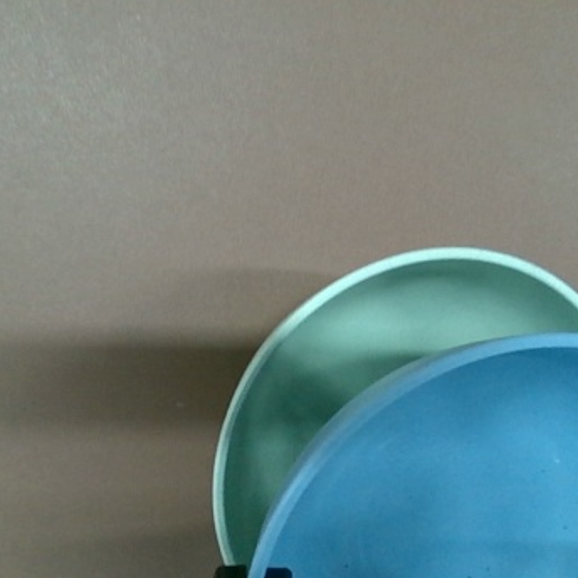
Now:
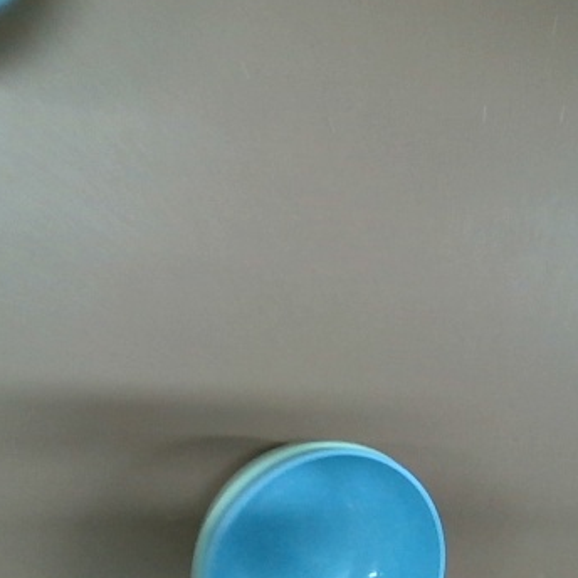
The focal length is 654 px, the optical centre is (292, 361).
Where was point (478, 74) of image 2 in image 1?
out of view
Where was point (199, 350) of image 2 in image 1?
[204, 108]
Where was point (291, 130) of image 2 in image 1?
out of view
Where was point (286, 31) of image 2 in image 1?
out of view
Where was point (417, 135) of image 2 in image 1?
out of view
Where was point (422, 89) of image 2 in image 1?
out of view
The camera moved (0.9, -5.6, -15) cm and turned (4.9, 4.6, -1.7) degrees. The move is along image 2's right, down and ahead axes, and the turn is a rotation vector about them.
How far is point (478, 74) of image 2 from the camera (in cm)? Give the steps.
Match in image 1: out of view, so can't triangulate
Depth ~ 37.9 cm
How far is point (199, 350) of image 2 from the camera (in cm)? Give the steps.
Match in image 1: (204, 108)
Lens distortion: small
Without the rotation = (204, 108) rotated by (-4.9, -4.6, 1.7) degrees = (160, 164)
Shift in y = 164 - 350 = -186 px
Pixels from centre = 164 - 361 = -197 px
Depth = (focal length * move down - pixels from centre * move ahead) / shift = (654 * (-5.6) - (-197) * (-15)) / (-186) = (-3662.4 - 2955) / (-186) = -6617.4 / (-186) = 35.6 cm
